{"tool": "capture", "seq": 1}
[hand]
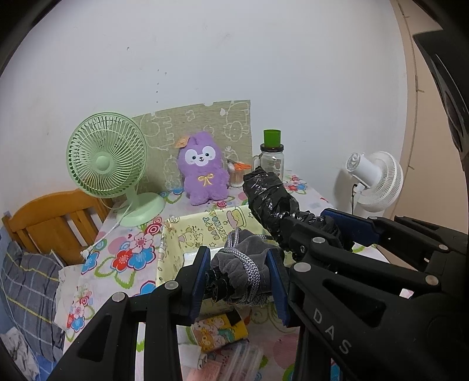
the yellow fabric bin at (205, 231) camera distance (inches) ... 13.1
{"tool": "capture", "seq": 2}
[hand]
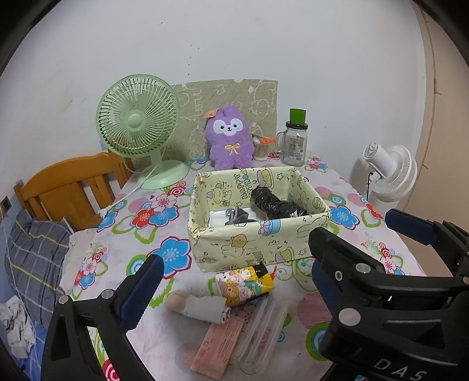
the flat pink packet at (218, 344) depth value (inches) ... 6.3
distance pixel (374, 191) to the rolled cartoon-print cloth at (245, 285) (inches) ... 30.5
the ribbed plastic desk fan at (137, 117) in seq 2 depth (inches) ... 13.6
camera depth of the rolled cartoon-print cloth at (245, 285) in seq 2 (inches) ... 8.5
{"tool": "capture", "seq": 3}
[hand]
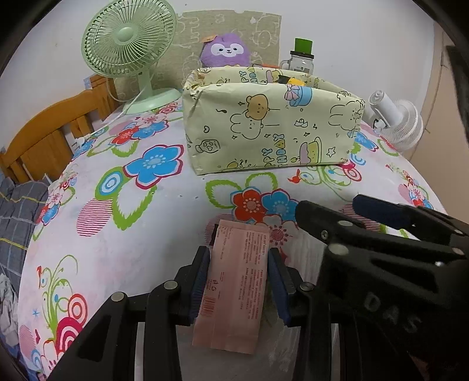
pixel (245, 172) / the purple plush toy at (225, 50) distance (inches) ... 16.4
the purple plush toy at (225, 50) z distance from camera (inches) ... 15.3
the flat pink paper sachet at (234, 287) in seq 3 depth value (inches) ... 4.0
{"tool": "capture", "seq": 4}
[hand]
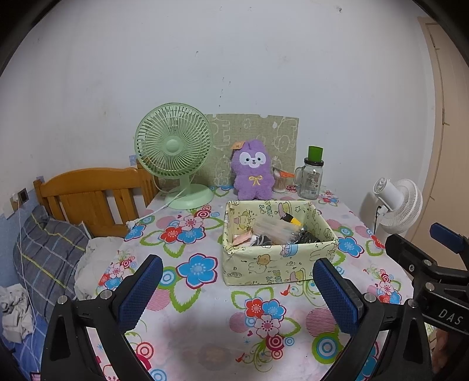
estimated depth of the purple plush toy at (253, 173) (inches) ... 23.4
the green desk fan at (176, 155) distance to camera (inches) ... 17.8
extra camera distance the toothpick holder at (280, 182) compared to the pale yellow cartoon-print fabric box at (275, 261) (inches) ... 15.5
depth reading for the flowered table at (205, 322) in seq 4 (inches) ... 8.9
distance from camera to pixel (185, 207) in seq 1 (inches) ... 20.6
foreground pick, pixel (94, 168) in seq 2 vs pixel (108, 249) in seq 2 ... pixel (108, 249) in seq 2
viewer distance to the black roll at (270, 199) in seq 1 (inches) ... 5.8
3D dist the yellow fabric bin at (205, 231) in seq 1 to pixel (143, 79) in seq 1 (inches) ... 20.0
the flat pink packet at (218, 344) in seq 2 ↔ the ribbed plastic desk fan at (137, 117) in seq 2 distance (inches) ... 17.6
